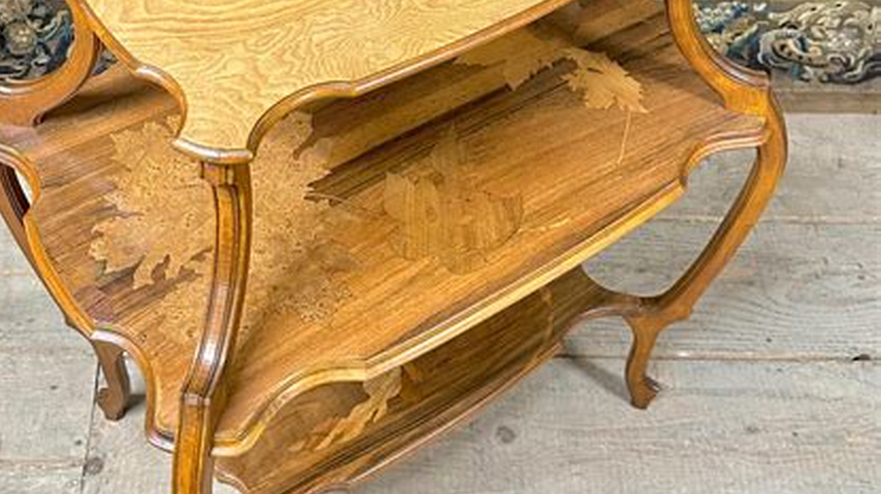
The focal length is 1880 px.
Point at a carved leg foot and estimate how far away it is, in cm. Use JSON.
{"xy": [640, 365], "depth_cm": 228.7}
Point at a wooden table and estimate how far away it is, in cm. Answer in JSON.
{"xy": [368, 134], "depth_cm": 200.4}
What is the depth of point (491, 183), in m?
1.955
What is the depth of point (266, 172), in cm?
195.0
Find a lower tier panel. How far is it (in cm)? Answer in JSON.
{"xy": [368, 204], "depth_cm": 193.2}
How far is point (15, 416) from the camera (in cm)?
230.5
